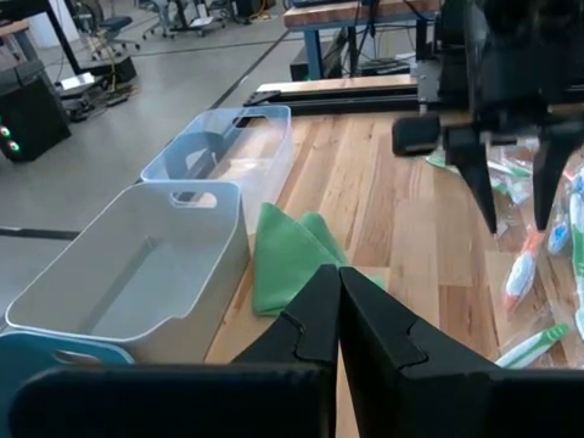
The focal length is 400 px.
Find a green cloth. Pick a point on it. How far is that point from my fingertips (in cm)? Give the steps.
Where the fingertips would meet: at (338, 291), depth ≈ 11.0 cm
Green cloth: at (297, 247), depth ≈ 40.1 cm
Ahead = object depth − fingertip depth = 40.1 − 11.0 = 29.1 cm
Right of the fingertips ≈ -1.4 cm
Down from the fingertips ≈ 0.7 cm
Distance = √(ahead² + right² + down²) = √(29.1² + (-1.4)² + 0.7²) = 29.1 cm
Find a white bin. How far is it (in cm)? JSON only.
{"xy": [135, 287], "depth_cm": 41.2}
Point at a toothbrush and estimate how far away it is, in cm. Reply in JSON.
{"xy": [516, 359], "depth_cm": 28.6}
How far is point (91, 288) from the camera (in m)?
0.376
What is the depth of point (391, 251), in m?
0.407
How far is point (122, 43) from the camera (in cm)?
518.7
